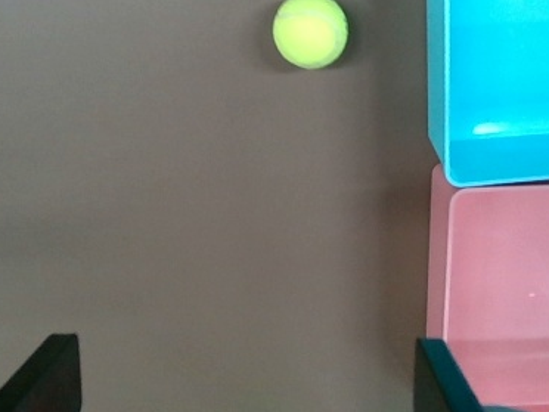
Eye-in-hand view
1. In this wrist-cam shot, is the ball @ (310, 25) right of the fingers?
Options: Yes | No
Yes
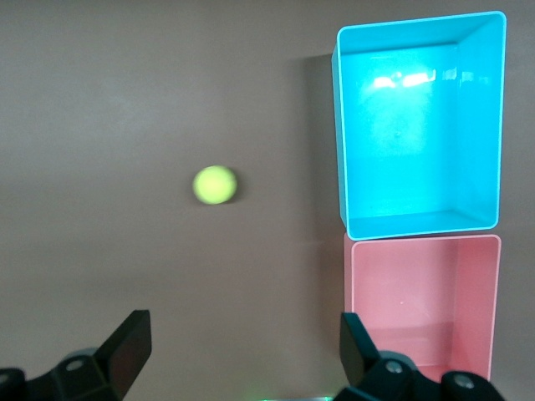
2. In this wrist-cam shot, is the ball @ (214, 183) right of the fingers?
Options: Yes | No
No
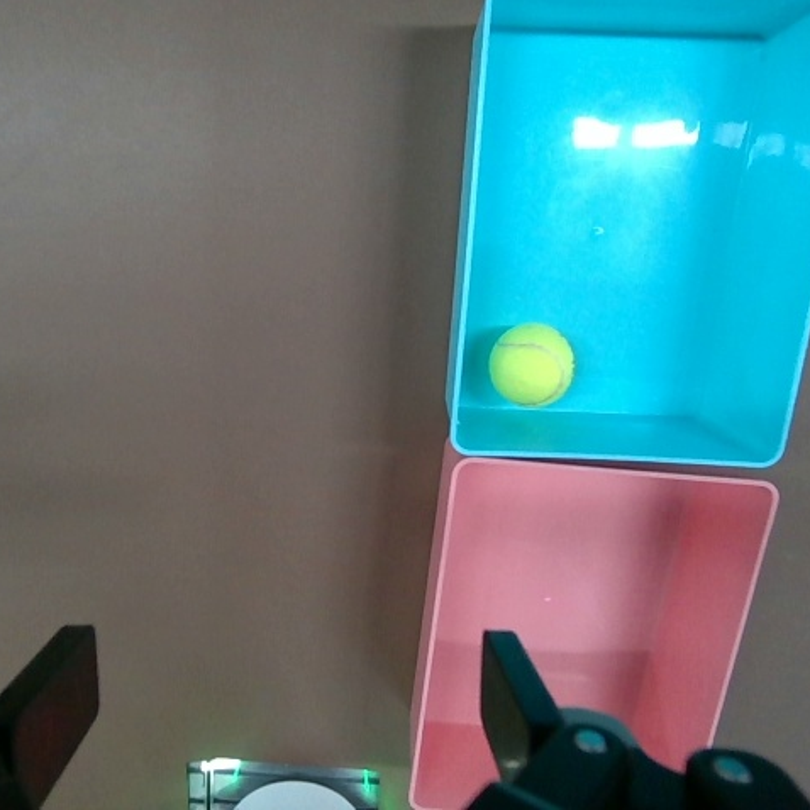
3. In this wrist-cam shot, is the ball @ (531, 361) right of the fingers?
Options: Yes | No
Yes
